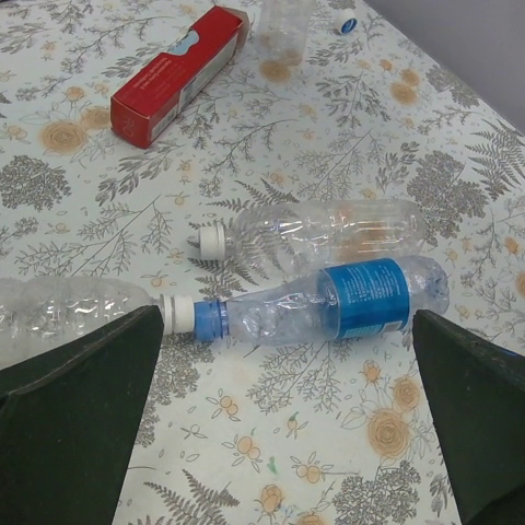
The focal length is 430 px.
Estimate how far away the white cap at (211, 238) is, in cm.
37.8
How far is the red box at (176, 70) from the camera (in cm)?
43.8
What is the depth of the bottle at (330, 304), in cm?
36.7
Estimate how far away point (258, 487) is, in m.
0.33
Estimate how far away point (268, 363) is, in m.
0.37
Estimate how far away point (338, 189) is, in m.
0.48
